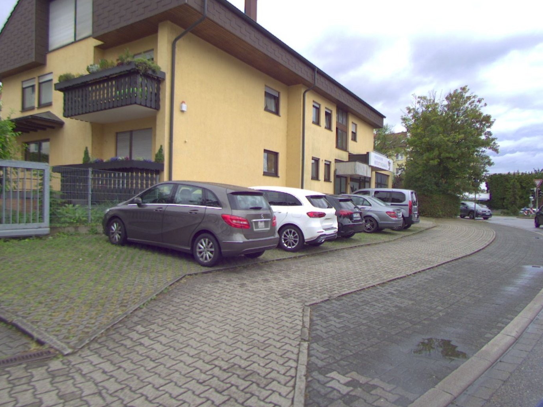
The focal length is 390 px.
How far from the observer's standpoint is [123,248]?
8.35 m

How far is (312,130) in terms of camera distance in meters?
20.1

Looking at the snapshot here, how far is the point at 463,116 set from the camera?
105ft

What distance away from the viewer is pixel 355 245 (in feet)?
38.7

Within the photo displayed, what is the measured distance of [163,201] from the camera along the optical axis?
8148 millimetres

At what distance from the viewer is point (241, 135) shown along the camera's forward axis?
52.6 feet

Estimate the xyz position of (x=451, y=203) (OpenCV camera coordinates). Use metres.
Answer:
(14.21, -0.03, 32.59)

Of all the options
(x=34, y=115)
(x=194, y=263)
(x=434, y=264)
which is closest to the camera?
(x=194, y=263)

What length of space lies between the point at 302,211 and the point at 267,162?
1016 cm

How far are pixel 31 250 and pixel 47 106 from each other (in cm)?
1118

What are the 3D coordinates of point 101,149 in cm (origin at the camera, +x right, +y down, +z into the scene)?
(-659, -202, 1477)

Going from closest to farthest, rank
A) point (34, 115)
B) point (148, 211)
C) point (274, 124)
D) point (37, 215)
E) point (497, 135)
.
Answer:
point (148, 211), point (37, 215), point (34, 115), point (274, 124), point (497, 135)

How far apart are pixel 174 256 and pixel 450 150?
29177 mm

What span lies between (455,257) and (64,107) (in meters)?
13.3

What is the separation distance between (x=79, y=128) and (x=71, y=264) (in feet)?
32.8

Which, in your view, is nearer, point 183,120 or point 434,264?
point 434,264

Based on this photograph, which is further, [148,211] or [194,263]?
[148,211]

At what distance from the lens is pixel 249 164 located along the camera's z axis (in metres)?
16.6

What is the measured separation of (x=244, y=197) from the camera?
781cm

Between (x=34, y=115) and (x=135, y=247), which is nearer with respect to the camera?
(x=135, y=247)

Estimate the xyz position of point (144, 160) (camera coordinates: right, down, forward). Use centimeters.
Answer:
(-383, -123, 1156)

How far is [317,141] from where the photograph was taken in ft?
67.5

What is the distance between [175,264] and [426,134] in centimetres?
3088
